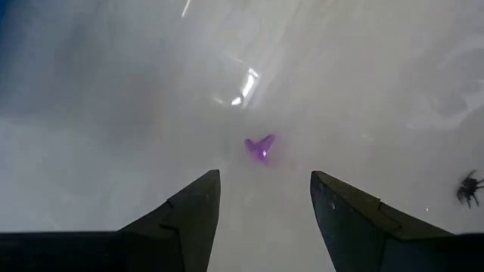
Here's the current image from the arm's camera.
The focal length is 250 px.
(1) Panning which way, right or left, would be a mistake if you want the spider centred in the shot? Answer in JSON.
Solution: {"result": "left"}
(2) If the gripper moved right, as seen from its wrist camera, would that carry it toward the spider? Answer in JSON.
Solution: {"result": "yes"}
